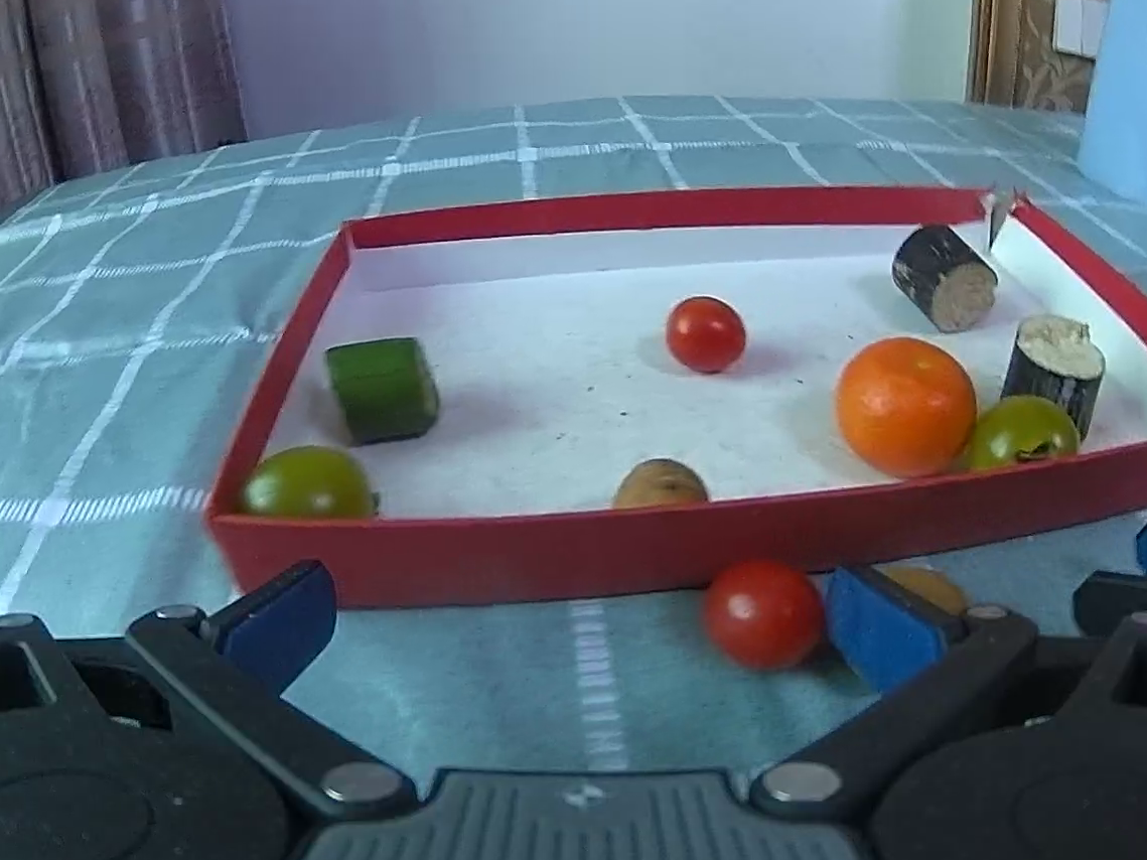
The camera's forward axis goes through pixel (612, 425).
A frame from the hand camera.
**If the camera's axes are x forward, y right, z up, what are the coordinates of the green chunk relative to the camera, in centimeters?**
(22.0, -6.0, -0.1)

